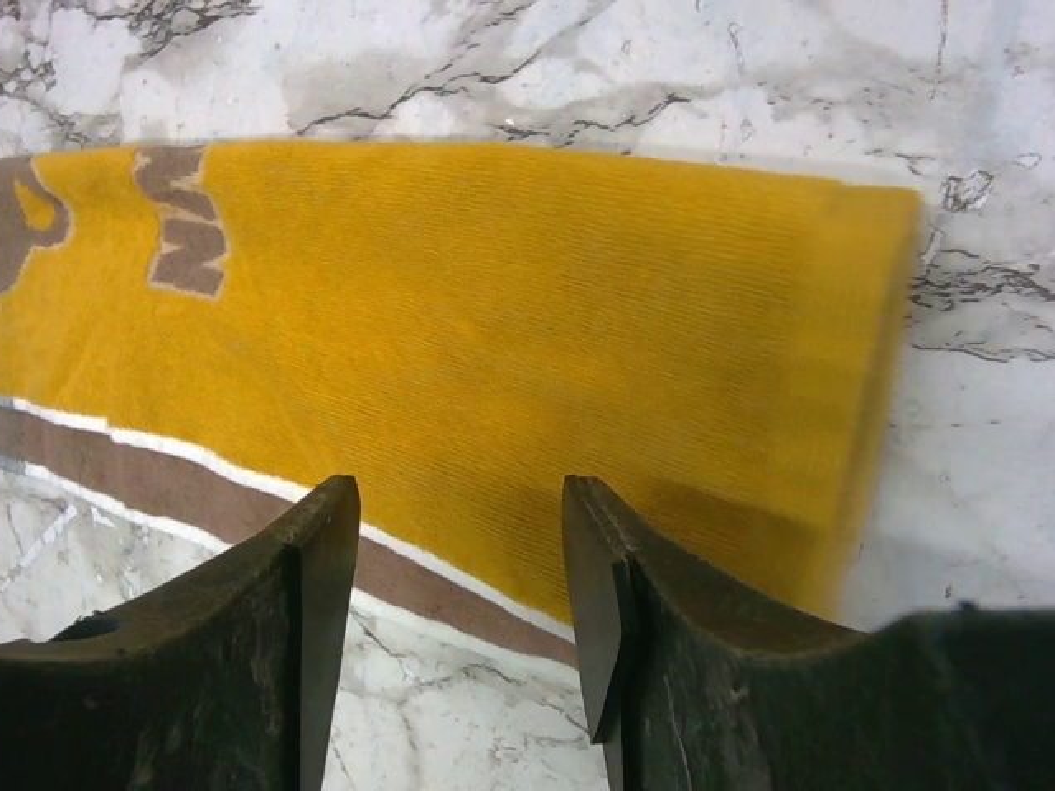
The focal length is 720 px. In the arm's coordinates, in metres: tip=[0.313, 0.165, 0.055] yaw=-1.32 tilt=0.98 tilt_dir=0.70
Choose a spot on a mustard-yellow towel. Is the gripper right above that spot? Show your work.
Mustard-yellow towel: at (457, 322)
Going straight down, the gripper lands at: (537, 471)
Error right in the picture ≈ -0.022 m
Error up in the picture ≈ 0.038 m
Picture right, in the arm's axes = (cos(yaw), sin(yaw)) = (cos(-1.32), sin(-1.32)) = (0.248, -0.969)
Picture up, in the arm's axes = (-sin(yaw), cos(yaw)) = (0.969, 0.248)
Move = error right × picture right + error up × picture up = -0.022 × (0.248, -0.969) + 0.038 × (0.969, 0.248) = (0.031, 0.031) m
Target = tip + move = (0.313, 0.165) + (0.031, 0.031) = (0.344, 0.196) m
Distance to move = √(0.031² + 0.031²) = 0.044 m
Lined up (within 0.02 m)? 0.044 ≥ 0.02, so no
